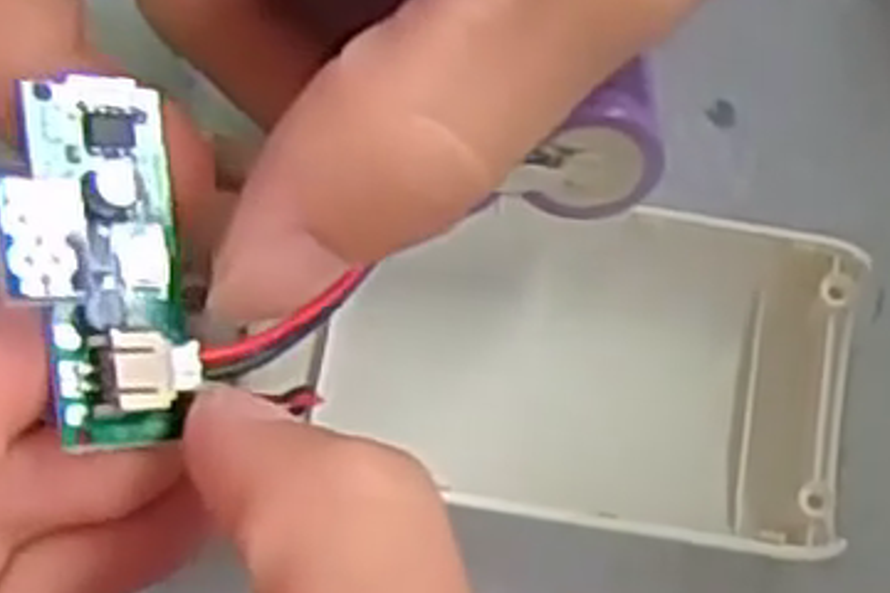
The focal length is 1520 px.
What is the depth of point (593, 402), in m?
0.187
